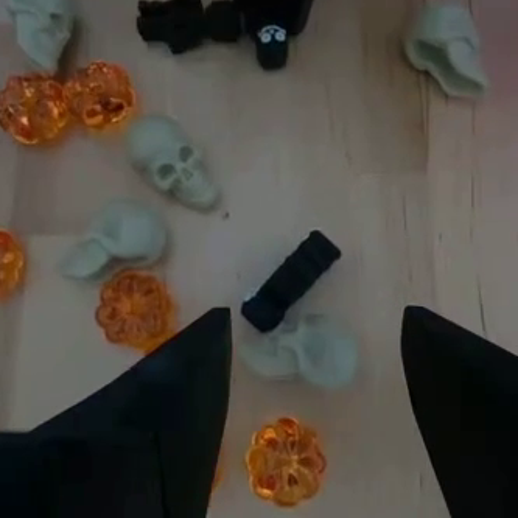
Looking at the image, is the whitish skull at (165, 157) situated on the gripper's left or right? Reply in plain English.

From the hand's current position, the whitish skull at (165, 157) is to the left.

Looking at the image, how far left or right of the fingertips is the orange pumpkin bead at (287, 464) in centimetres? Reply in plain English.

Taken left-right from the claw, the orange pumpkin bead at (287, 464) is located 0.5 cm left.

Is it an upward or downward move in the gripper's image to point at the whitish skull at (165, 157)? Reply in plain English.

In the wrist camera image, pointing straight at the whitish skull at (165, 157) requires the gripper to move up.

